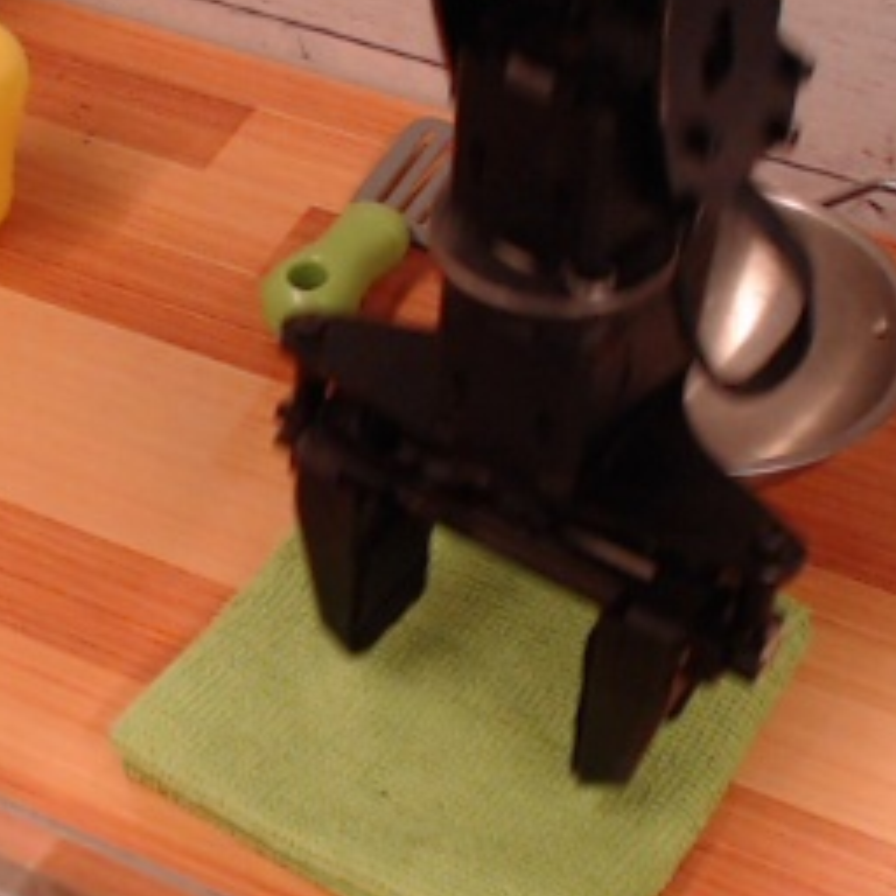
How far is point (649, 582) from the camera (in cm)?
36.4
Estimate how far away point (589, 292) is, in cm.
32.8
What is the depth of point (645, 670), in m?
0.365
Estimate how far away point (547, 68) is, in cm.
31.3
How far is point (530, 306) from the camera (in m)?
0.329
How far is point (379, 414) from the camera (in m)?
0.392
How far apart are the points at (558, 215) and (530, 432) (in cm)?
4.5
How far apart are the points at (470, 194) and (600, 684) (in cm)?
9.4
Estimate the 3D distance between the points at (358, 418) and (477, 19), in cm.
8.6
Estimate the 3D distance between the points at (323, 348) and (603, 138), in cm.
9.0
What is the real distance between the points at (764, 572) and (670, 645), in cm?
2.2
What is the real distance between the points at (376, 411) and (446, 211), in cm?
5.8
